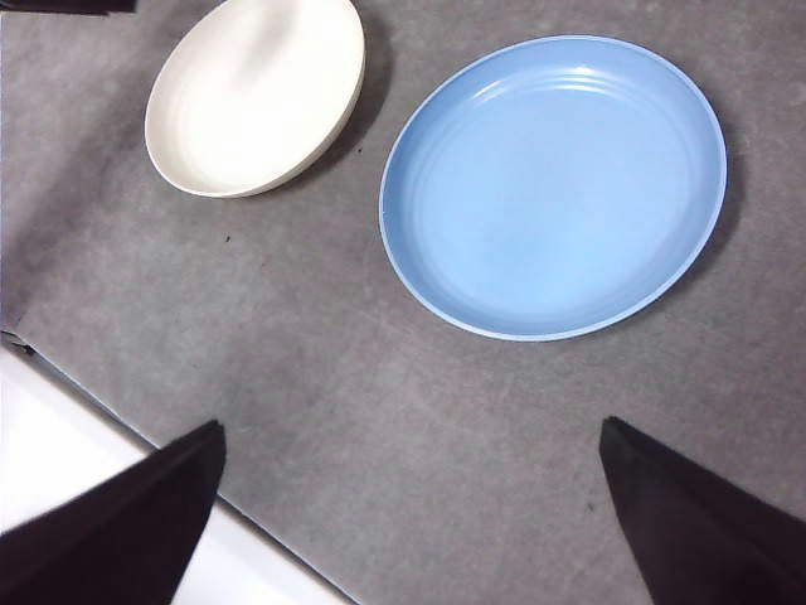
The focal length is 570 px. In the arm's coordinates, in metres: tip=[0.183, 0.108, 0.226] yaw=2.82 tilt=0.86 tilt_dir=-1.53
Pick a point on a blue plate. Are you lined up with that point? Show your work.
Blue plate: pixel (552, 188)
Where the gripper would land if lowered straight down: (561, 507)
Gap right in the picture: about 0.015 m
Gap up in the picture: about 0.185 m
Picture right, in the arm's axes = (cos(yaw), sin(yaw)) = (cos(2.82), sin(2.82)) = (-0.949, 0.316)
Picture up, in the arm's axes = (-sin(yaw), cos(yaw)) = (-0.316, -0.949)
Move = gap right * picture right + gap up * picture up = 0.015 * (-0.949, 0.316) + 0.185 * (-0.316, -0.949) = (-0.073, -0.171) m
Goal = tip + move = (0.183, 0.108) + (-0.073, -0.171) = (0.110, -0.063) m
Distance to move = sqrt((-0.073)^2 + (-0.171)^2) = 0.186 m
Lined up (within 0.02 m)? 0.186 >= 0.02, so no
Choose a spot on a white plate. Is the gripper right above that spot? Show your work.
White plate: pixel (256, 91)
Where the gripper would land if lowered straight down: (561, 507)
Gap right in the picture: about -0.209 m
Gap up in the picture: about 0.324 m
Picture right, in the arm's axes = (cos(yaw), sin(yaw)) = (cos(2.82), sin(2.82)) = (-0.949, 0.316)
Picture up, in the arm's axes = (-sin(yaw), cos(yaw)) = (-0.316, -0.949)
Move = gap right * picture right + gap up * picture up = -0.209 * (-0.949, 0.316) + 0.324 * (-0.316, -0.949) = (0.096, -0.374) m
Goal = tip + move = (0.183, 0.108) + (0.096, -0.374) = (0.279, -0.266) m
Distance to move = sqrt(0.096^2 + (-0.374)^2) = 0.386 m
Lined up (within 0.02 m)? 0.386 >= 0.02, so no
